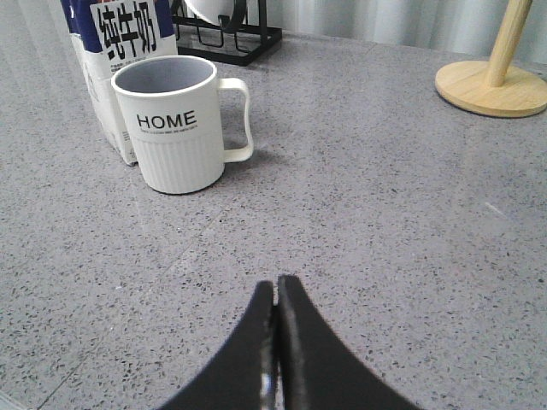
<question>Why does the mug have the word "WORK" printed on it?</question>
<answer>It actually reads "HOME".</answer>
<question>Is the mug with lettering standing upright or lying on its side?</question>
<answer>Standing upright.</answer>
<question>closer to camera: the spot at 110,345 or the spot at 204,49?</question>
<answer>The spot at 110,345</answer>
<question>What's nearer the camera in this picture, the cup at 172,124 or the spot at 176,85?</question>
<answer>The cup at 172,124</answer>
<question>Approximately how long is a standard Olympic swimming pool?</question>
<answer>A standard Olympic swimming pool is 50 metres long.</answer>
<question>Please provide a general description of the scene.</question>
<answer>A speckled grey countertop holds a white mug with lettering on its side, next to a blue and white carton. A black rack stands behind them, and a round wooden base with an upright post is at the upper right. Dark gripper jaws extend into view from the bottom edge.</answer>
